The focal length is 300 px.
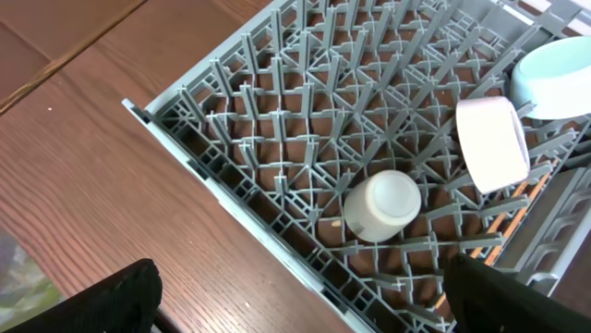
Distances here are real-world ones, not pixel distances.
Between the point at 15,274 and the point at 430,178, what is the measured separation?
21.90 inches

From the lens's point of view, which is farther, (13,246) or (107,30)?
(107,30)

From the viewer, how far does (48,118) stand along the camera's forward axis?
17.37 inches

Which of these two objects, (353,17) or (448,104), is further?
(353,17)

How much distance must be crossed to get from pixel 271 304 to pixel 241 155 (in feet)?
0.641

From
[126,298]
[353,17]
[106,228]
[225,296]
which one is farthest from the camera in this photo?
[353,17]

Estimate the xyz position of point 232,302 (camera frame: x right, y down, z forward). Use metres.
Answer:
(-0.081, 0.165, 0.366)

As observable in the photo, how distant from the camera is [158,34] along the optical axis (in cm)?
48.7

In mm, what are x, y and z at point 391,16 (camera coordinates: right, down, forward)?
(149, -240, 476)

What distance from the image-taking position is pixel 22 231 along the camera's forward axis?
1.290 feet

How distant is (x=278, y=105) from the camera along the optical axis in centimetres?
44.1

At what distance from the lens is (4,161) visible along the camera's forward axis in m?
0.421

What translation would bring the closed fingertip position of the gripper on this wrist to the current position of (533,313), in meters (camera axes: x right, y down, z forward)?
(0.046, -0.006, -0.038)

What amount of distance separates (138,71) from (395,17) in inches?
16.39

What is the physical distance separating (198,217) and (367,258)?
22.7 centimetres

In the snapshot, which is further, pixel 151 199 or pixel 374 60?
pixel 374 60

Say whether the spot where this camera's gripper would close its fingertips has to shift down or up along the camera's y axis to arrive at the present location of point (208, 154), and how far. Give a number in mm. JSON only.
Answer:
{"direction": "up", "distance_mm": 51}

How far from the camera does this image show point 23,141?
430 millimetres

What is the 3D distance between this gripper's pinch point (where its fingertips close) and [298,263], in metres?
0.202

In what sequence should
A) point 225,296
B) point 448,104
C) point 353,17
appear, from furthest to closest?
point 353,17 > point 448,104 > point 225,296

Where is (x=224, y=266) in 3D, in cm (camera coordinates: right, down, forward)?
(-9.2, 12.6, 37.9)

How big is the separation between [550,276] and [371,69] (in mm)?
334

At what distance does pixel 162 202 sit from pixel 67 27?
1.138ft

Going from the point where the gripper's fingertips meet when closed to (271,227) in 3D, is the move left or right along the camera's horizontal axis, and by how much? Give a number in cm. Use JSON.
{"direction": "left", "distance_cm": 3.2}

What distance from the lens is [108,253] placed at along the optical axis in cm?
38.4

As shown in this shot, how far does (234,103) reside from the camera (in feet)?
1.453

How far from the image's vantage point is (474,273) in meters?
0.076
